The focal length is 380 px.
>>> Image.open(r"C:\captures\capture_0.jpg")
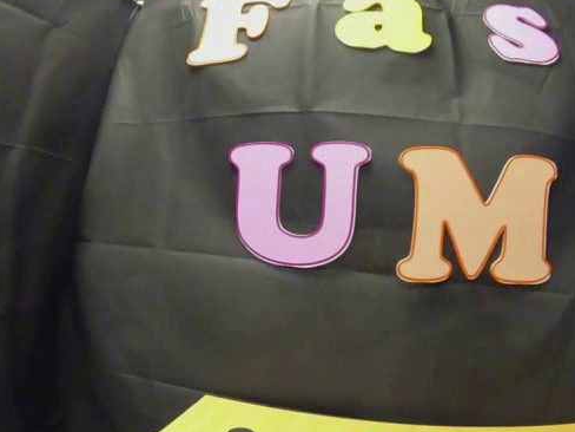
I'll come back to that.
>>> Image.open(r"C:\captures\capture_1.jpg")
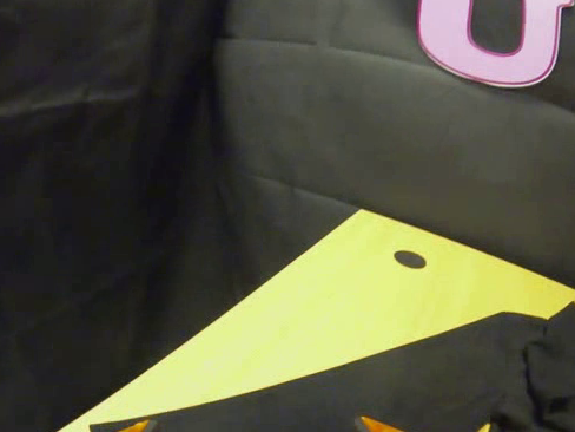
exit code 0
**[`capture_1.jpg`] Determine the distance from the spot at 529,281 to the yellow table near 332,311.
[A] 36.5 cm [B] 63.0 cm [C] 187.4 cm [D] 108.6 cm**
[A]

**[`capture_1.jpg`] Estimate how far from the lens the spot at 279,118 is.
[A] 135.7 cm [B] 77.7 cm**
[B]

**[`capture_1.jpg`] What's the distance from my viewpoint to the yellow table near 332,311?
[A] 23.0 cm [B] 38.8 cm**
[B]

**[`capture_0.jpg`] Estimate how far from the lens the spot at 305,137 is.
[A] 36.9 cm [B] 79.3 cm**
[B]

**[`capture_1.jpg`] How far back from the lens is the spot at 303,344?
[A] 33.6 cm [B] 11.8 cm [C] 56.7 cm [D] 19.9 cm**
[A]

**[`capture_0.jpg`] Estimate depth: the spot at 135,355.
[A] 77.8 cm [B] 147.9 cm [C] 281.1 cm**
[A]

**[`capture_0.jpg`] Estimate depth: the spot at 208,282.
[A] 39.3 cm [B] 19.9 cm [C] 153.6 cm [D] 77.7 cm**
[D]

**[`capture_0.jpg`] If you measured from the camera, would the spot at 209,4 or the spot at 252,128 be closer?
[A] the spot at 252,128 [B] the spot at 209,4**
[A]

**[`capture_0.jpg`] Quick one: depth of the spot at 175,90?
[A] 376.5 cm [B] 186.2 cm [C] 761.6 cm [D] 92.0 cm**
[D]

